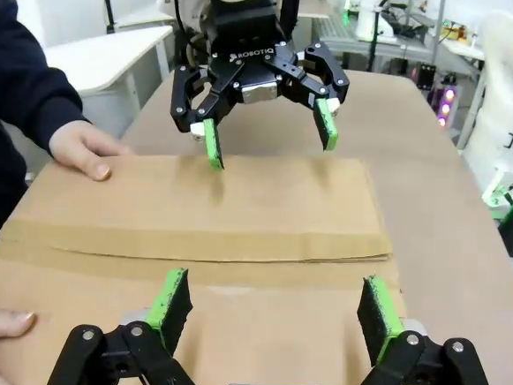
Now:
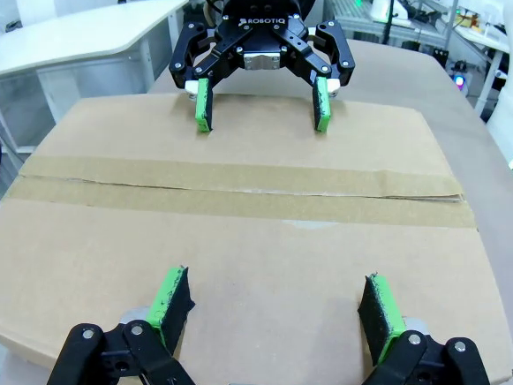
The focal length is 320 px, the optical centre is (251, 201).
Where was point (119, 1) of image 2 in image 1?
[108, 30]
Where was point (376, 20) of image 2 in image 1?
[361, 39]
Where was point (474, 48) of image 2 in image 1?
[463, 60]
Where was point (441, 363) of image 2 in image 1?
on the gripper
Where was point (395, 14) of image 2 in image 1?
[380, 32]
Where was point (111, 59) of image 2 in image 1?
[98, 93]
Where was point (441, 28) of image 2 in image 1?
[429, 42]
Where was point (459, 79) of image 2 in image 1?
[450, 92]
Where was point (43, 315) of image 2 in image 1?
[19, 360]
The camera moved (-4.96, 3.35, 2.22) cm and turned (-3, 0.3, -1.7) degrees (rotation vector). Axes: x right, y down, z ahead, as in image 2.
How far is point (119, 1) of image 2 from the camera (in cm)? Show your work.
In image 1: (108, 30)
Lens distortion: too large to triangulate
Depth by eye ≈ 127.1 cm
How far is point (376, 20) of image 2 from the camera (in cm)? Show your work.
In image 1: (361, 39)
Lens distortion: too large to triangulate
Depth by eye ≈ 127.8 cm
